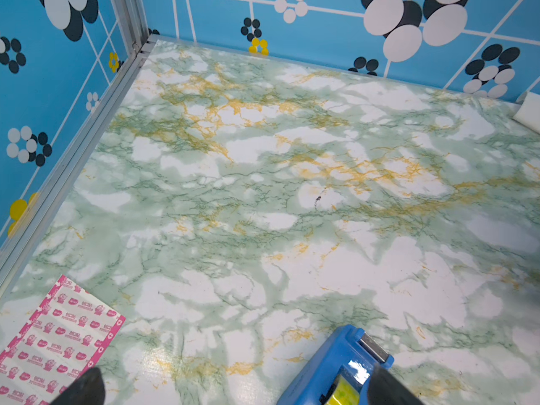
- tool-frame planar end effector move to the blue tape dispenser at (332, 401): 81 mm right / 130 mm down
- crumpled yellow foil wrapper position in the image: Not in frame
